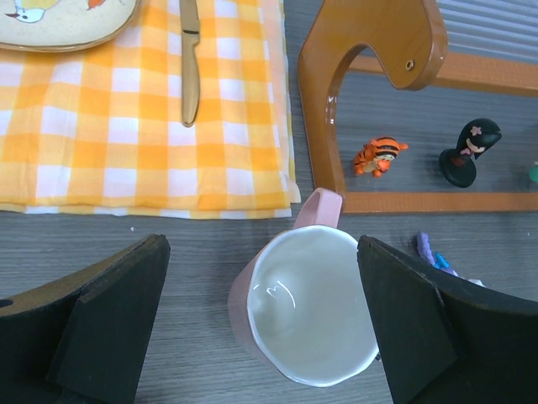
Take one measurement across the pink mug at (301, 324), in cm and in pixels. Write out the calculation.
Physical size ≈ 7.7 cm
Edges: (284, 232), (313, 385)
Size in the image = √((313 − 284)² + (385 − 232)²) = 156 px
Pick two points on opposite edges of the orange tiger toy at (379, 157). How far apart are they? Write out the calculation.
Physical size ≈ 2.9 cm
Edges: (365, 145), (389, 166)
Size in the image = √((389 − 365)² + (166 − 145)²) = 32 px
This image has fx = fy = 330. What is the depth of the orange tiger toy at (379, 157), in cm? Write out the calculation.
Distance = focal length × physical size / size in the image = 330 × 2.9 / 32 = 29.9 cm
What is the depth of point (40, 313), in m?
0.07
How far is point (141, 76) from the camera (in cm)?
30.7
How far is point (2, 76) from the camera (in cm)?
27.4
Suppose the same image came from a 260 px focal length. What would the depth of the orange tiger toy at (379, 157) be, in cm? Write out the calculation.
Distance = focal length × physical size / size in the image = 260 × 2.9 / 32 = 23.6 cm
